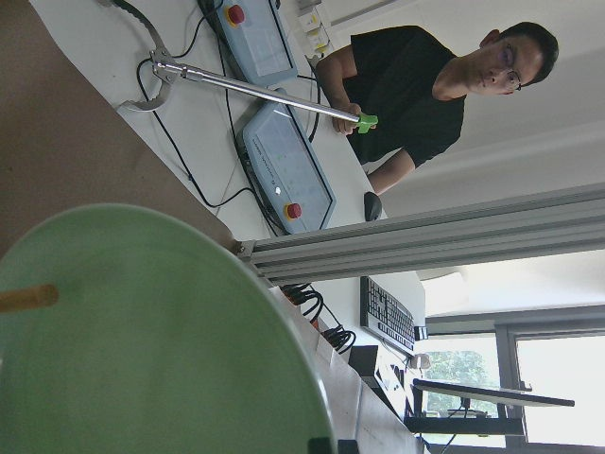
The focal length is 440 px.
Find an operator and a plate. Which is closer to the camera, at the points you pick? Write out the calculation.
Operator: pixel (430, 90), depth ≈ 143.9 cm
Plate: pixel (143, 341), depth ≈ 20.2 cm
Depths: 20.2 < 143.9
Closer to the camera: plate
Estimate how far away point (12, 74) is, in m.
0.331
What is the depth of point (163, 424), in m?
0.199
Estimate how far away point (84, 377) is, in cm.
21.0
